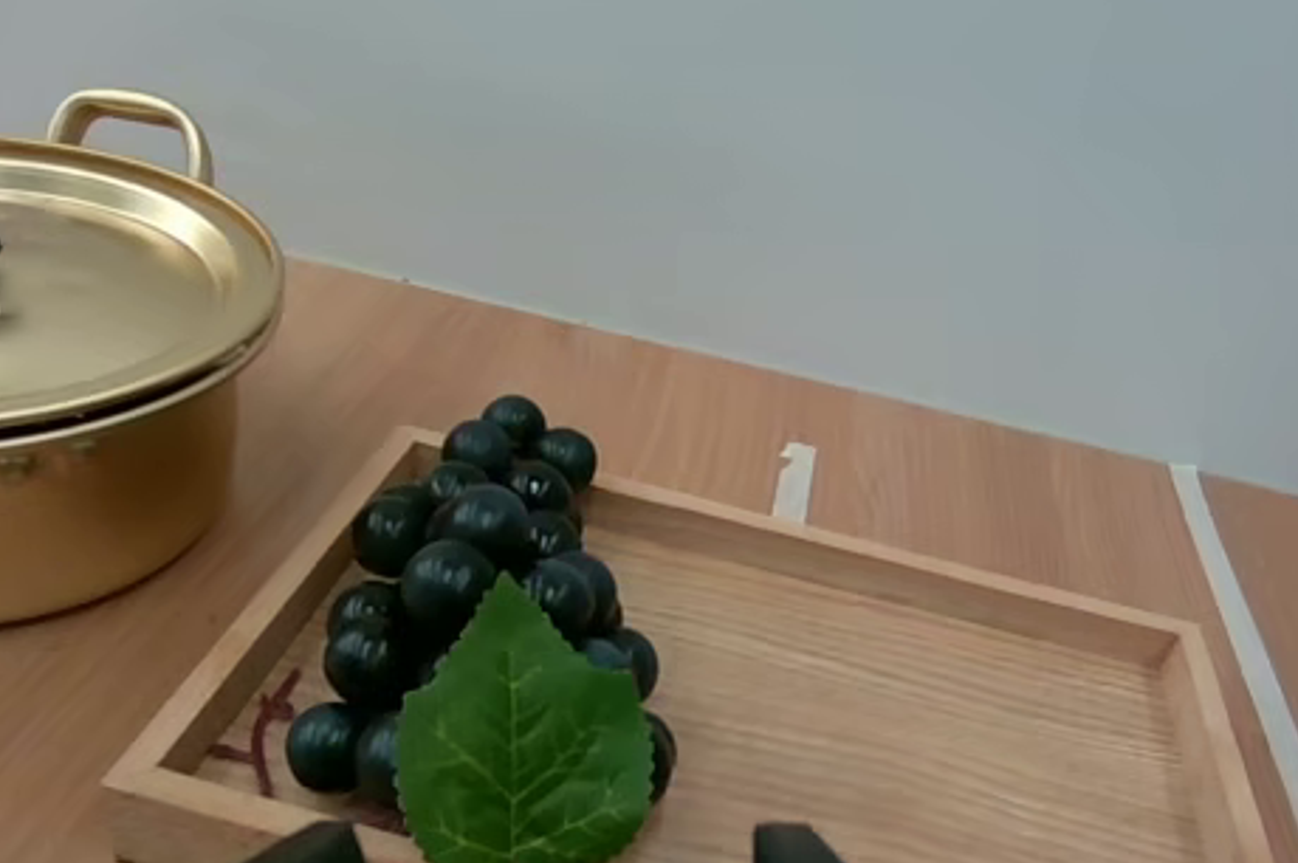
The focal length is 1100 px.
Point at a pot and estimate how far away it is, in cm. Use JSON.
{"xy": [4, 424], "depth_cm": 23.8}
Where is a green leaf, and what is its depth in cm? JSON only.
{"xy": [514, 740], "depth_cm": 22.1}
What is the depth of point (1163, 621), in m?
0.336
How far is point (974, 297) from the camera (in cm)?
44.7
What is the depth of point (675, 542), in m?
0.348
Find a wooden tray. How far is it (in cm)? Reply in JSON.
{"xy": [960, 734], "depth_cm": 30.5}
